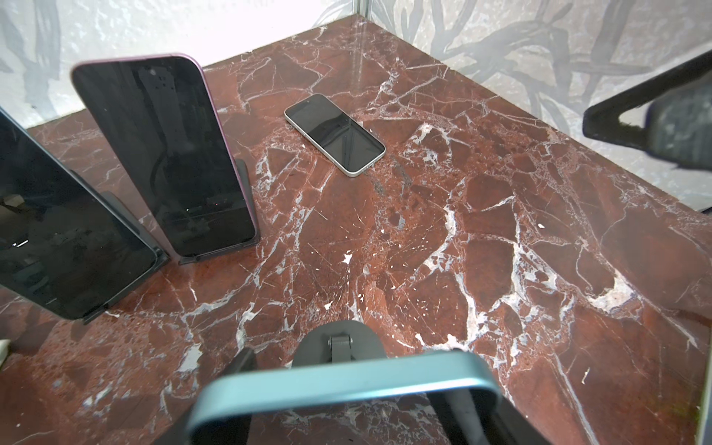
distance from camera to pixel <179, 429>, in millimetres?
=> 60
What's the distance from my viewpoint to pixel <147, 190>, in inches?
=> 7.5
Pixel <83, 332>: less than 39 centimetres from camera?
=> Yes.
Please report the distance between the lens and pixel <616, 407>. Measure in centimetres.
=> 21.7
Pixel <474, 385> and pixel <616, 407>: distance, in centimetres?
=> 27.8
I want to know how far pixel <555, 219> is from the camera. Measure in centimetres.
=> 31.5
